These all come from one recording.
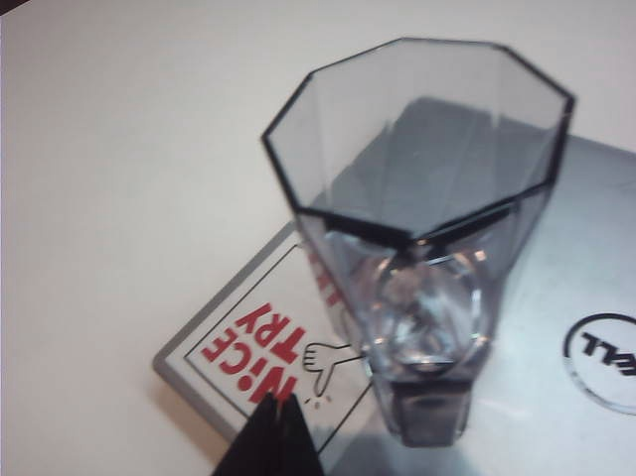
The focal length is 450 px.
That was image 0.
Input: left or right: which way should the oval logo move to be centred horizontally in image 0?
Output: Left
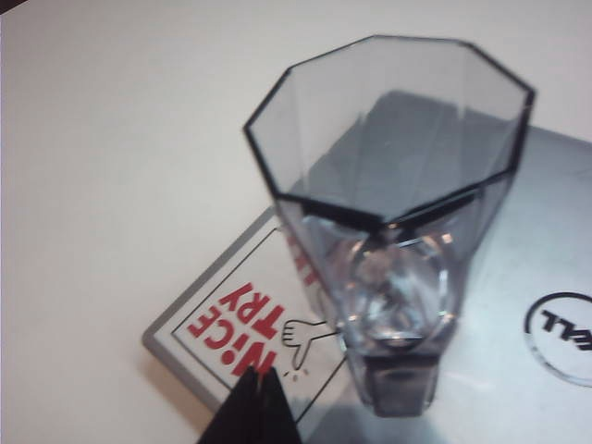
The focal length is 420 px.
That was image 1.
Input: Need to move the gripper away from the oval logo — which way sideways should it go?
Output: Left
